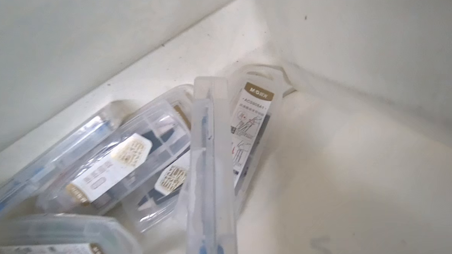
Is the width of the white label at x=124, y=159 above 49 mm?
Nope

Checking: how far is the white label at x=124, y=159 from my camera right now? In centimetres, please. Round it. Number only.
19

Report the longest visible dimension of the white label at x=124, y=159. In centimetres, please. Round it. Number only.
7

